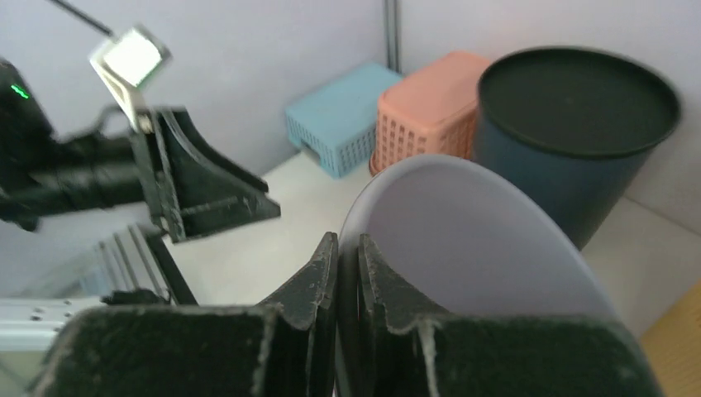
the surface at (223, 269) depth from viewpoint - 65.6 cm.
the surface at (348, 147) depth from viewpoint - 73.0 cm.
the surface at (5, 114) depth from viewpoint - 22.1 cm.
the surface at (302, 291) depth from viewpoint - 8.6 cm.
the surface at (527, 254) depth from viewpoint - 20.4 cm.
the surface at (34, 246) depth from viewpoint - 64.6 cm.
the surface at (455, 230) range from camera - 20.4 cm.
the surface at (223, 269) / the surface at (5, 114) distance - 47.2 cm.
